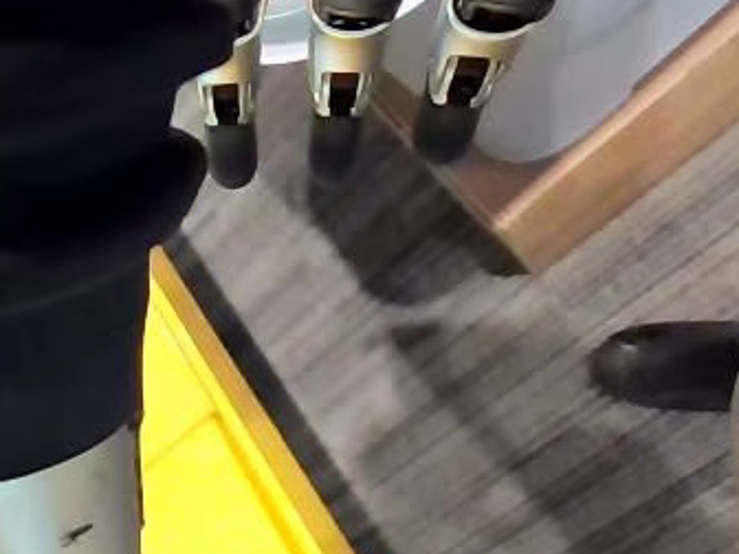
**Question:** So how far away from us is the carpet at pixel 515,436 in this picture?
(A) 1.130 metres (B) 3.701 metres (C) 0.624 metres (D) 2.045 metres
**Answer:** (C) 0.624 metres

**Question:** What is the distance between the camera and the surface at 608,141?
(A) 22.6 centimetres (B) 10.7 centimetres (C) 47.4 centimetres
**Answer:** (C) 47.4 centimetres

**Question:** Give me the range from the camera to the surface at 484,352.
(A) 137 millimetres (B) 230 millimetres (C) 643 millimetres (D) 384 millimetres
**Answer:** (C) 643 millimetres

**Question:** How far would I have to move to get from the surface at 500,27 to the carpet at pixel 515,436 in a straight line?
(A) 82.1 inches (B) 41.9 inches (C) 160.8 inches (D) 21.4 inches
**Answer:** (D) 21.4 inches

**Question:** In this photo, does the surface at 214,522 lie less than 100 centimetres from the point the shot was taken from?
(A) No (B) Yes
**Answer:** (B) Yes

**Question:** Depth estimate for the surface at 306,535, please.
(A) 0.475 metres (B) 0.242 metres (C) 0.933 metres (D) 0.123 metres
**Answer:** (A) 0.475 metres

